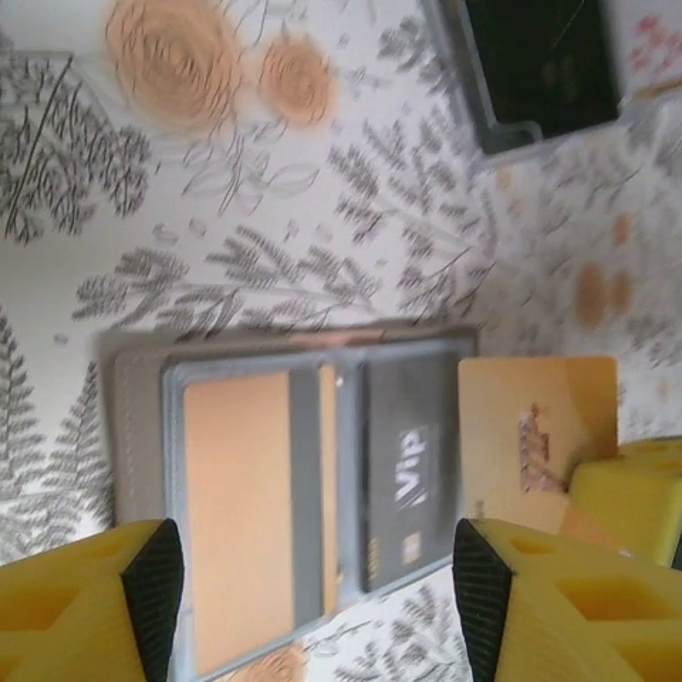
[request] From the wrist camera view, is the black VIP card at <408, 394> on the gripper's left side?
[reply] No.
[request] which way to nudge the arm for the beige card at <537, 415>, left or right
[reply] Right.
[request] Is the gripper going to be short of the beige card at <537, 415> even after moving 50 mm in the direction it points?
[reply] Yes.
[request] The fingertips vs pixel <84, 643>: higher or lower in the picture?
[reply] Higher.
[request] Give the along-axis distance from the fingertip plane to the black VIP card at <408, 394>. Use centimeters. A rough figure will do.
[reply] 11 cm.
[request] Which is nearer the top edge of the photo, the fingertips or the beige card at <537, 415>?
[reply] The beige card at <537, 415>.
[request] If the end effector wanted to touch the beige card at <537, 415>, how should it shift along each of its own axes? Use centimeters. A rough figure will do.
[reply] Right: 8 cm; down: 4 cm; forward: 10 cm.
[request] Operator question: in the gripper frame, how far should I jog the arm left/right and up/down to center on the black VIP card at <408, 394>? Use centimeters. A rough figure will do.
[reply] Right: 4 cm; down: 4 cm.
